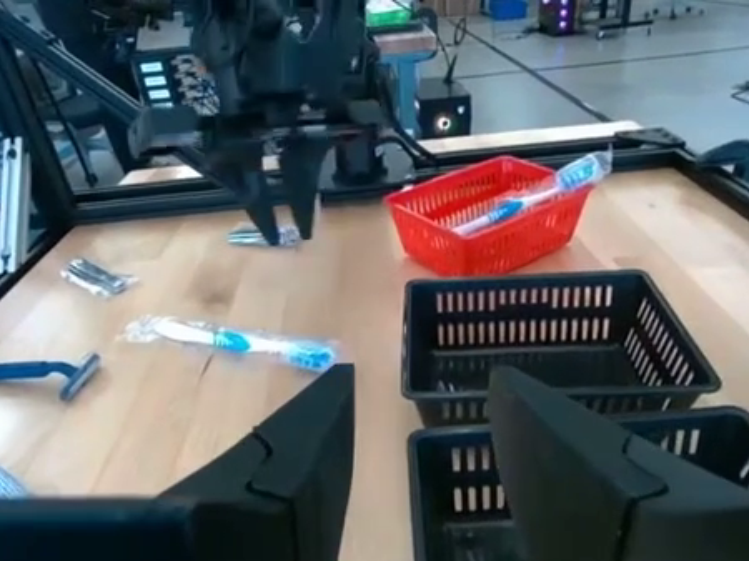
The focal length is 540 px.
Operator: How far laterally do the gripper fingers have to travel to be aligned with the toothbrush located at x=307, y=355? Tell me briefly.
Robot: Maybe 61 mm left.
Operator: Along the approach direction, how far is the black bin located at x=585, y=327 past the fingertips? Tell me briefly.
Robot: Close to 237 mm.
Operator: Tell me whether the jaws would still fall short of the toothbrush located at x=307, y=355 once pushed 380 mm along their axis.
Robot: No
